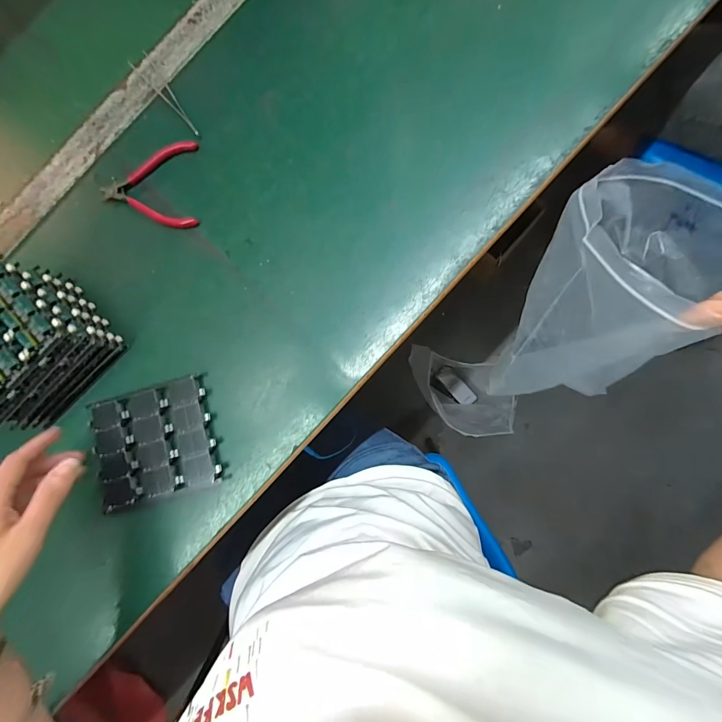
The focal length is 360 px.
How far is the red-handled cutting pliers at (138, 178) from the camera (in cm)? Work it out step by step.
Opposite edges: (105, 199), (198, 144)
Real size across the line of sight ≈ 11.6 cm
Size in pixels = √((198 - 105)² + (199 - 144)²) = 108 px
Depth = focal length × real size / size in pixels = 360 × 11.6 / 108 = 38.7 cm
